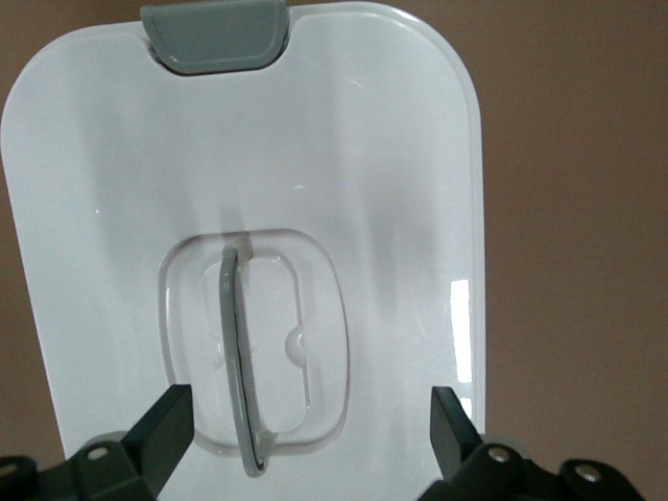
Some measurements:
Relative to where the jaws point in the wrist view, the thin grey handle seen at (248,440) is 2.6 centimeters down.
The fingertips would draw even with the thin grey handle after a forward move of 2.0 centimeters.
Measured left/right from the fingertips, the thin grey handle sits 3.1 centimeters left.
